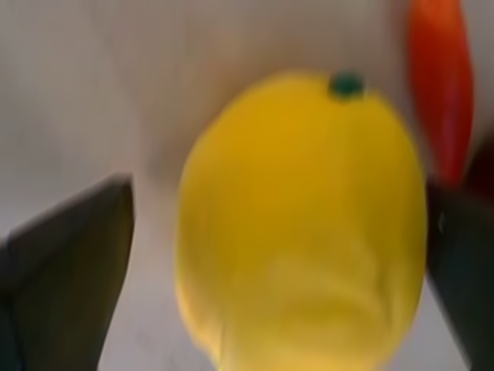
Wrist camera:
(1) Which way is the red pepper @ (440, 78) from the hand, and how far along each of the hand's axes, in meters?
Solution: 0.041 m to the right; 0.024 m up; 0.021 m forward
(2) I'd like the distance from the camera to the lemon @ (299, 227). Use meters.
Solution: 0.087 m
